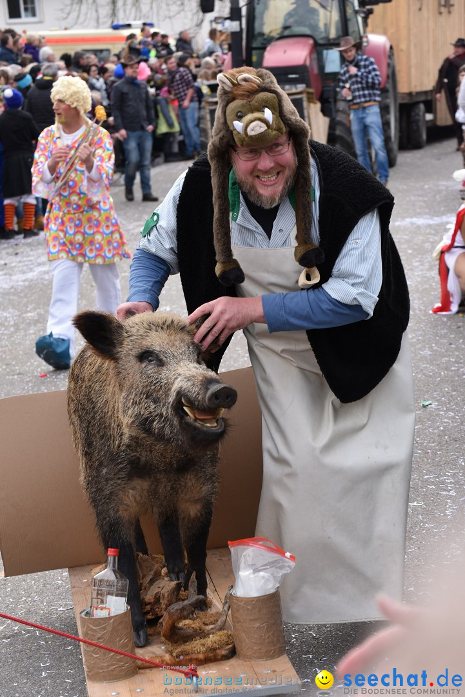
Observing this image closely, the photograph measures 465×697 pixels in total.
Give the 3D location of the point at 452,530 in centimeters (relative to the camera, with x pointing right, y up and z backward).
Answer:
(103, -85, -414)

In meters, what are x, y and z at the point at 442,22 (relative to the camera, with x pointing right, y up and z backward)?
(4.21, 6.55, -17.75)

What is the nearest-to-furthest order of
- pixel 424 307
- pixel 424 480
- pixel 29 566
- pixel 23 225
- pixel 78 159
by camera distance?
pixel 29 566
pixel 424 480
pixel 78 159
pixel 424 307
pixel 23 225

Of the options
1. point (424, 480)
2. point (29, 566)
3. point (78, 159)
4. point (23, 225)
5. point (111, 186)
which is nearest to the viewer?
point (29, 566)

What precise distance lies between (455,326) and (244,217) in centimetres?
457

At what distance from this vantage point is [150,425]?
9.78 ft

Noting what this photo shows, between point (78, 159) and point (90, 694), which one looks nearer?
point (90, 694)

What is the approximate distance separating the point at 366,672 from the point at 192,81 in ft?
52.9

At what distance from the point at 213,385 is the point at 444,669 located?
164cm

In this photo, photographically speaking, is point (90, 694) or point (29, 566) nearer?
point (90, 694)

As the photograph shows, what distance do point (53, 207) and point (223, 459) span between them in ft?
12.4

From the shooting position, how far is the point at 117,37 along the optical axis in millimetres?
24922

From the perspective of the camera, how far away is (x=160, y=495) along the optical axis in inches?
123

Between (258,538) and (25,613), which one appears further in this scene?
(25,613)

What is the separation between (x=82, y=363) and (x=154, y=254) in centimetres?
52

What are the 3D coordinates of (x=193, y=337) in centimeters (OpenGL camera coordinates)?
(-14, 4, -317)

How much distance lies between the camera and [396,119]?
16375 millimetres

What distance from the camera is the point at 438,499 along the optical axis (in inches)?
178

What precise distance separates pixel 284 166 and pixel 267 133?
0.58ft

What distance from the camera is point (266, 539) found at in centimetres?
302

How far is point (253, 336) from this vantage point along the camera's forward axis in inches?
133

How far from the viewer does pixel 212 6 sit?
12.1 metres

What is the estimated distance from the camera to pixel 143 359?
310cm
